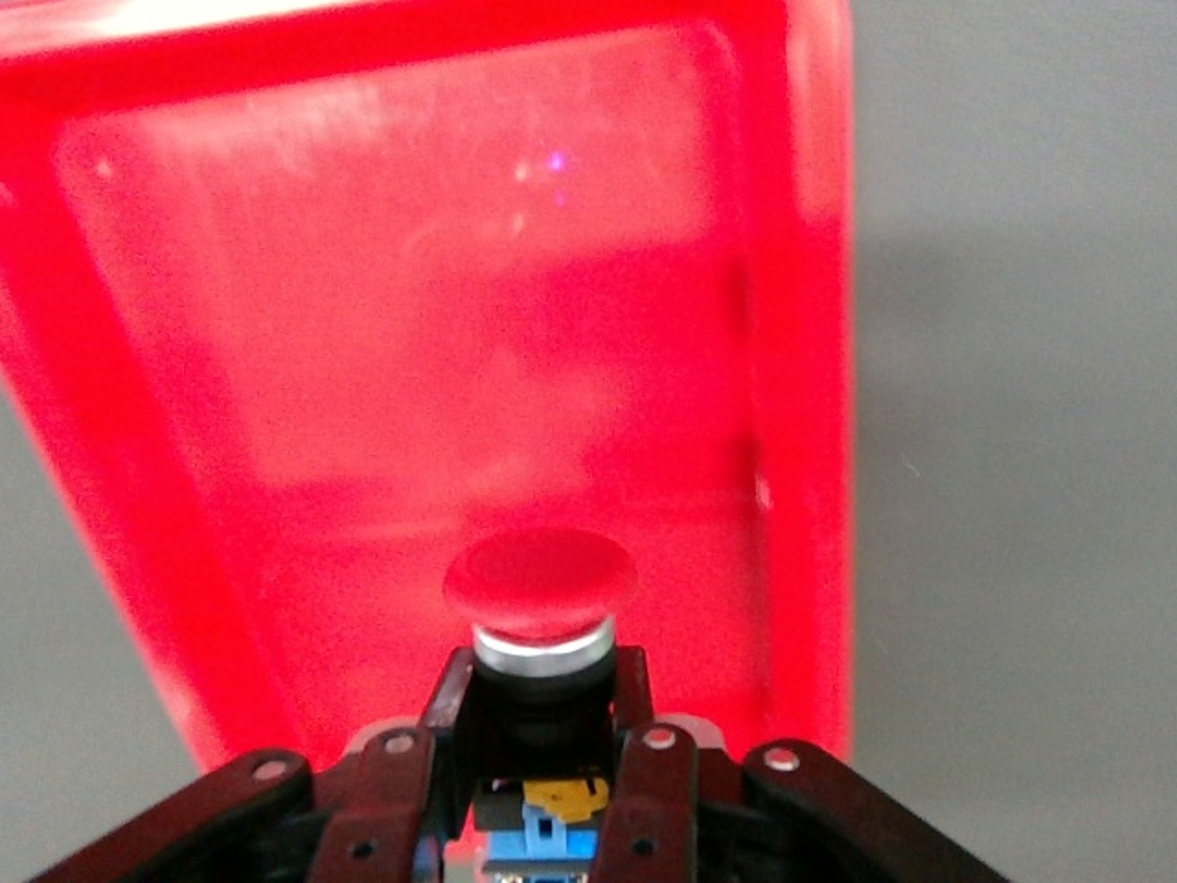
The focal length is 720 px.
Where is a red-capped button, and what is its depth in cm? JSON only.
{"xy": [537, 573], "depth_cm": 14.8}
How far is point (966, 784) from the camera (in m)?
0.346
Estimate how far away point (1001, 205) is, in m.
0.238
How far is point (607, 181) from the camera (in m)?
0.230
